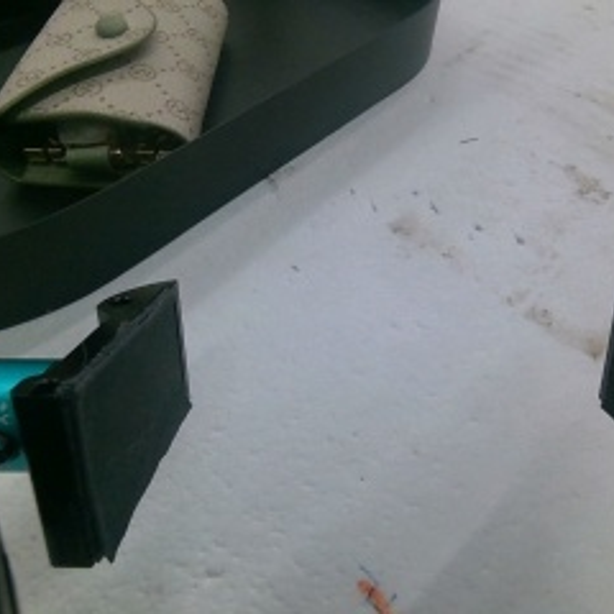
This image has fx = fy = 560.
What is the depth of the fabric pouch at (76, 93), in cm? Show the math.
Real span ≈ 6.3 cm
Edges: (1, 93), (208, 93)
Apparent span = 208 - 1 = 207 px
Distance = focal length * real span / apparent span = 560 * 6.3 / 207 = 17.0 cm
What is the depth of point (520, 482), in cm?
13.3
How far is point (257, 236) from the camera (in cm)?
17.8
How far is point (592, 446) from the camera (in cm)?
14.1
